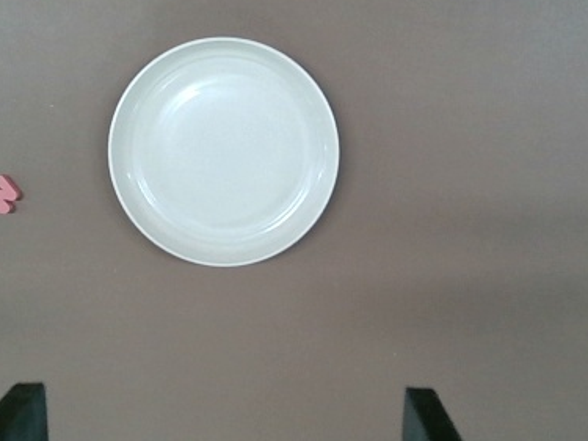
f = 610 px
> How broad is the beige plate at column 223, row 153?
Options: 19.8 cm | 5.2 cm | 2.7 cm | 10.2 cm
19.8 cm
